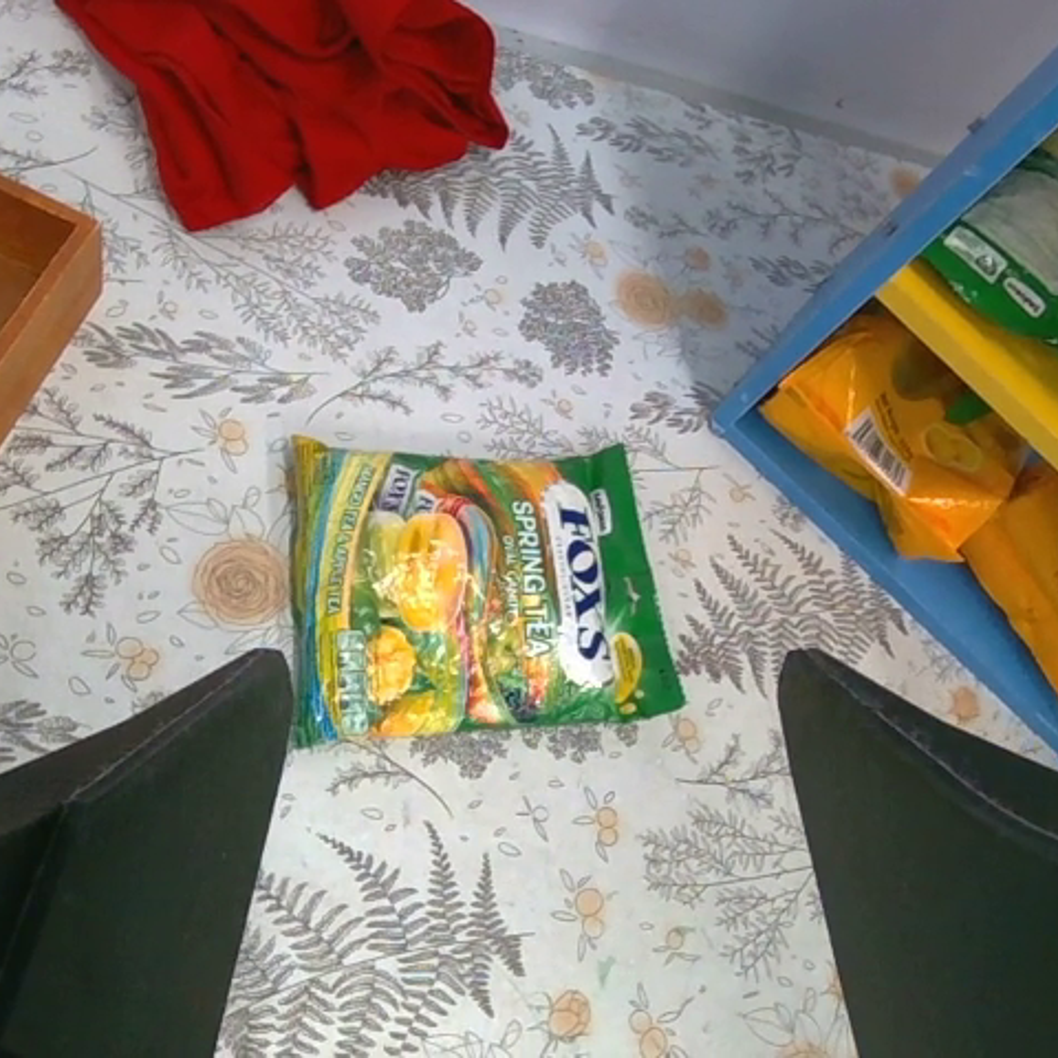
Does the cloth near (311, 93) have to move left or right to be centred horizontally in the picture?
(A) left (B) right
B
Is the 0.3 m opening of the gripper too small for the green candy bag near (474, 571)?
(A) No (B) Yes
A
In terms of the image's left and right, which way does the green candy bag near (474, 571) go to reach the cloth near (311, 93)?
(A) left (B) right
A
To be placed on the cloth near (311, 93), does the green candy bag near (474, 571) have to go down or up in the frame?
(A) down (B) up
B
